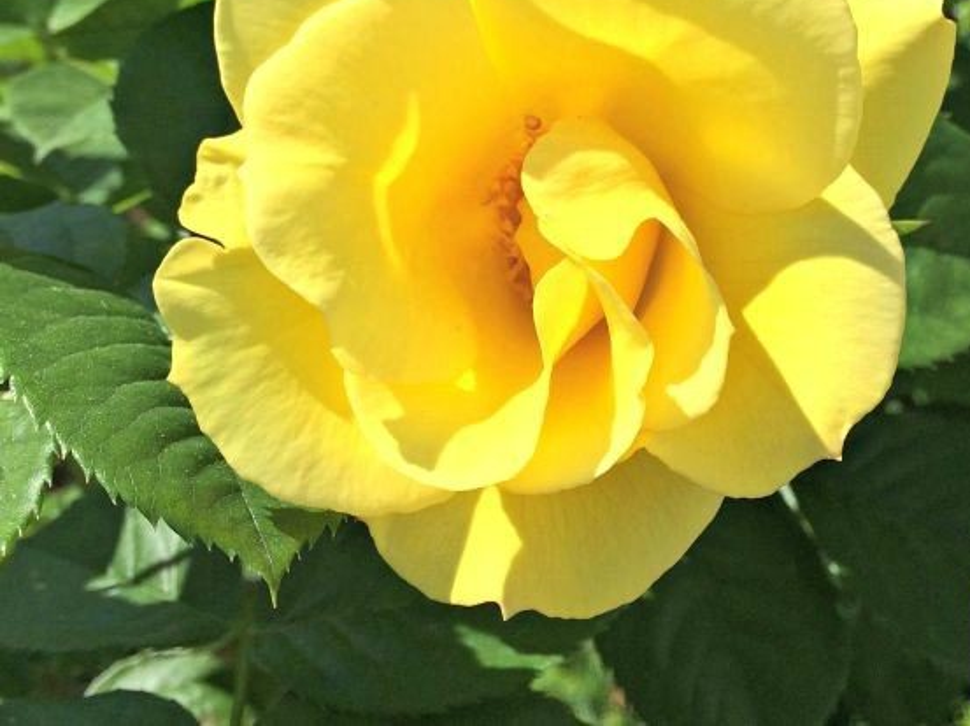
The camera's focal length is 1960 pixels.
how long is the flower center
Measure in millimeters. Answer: Around 21mm
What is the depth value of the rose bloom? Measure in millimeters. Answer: Around 219mm
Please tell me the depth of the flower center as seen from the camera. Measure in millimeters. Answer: Around 237mm
